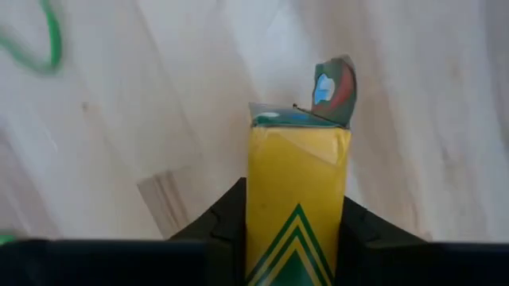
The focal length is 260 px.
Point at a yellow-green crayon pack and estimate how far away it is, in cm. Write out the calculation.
Pixel: (299, 138)
Edges: (248, 169), (346, 173)
Apparent span = √((346 − 248)² + (173 − 169)²) = 98 px
Actual span ≈ 2.7 cm
Distance = focal length × actual span / apparent span = 260 × 2.7 / 98 = 7.2 cm
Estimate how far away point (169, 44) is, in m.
0.145
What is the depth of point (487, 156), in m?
0.184
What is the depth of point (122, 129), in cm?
15.1
